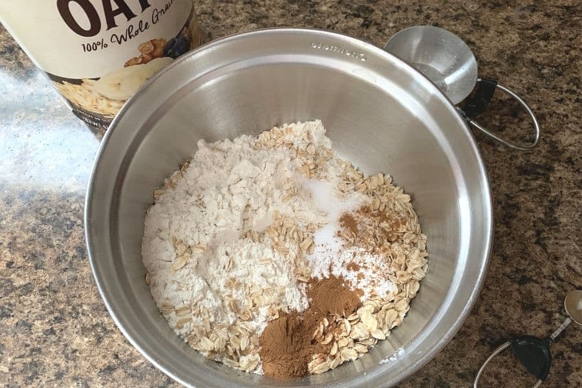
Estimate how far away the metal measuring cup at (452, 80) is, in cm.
37.5
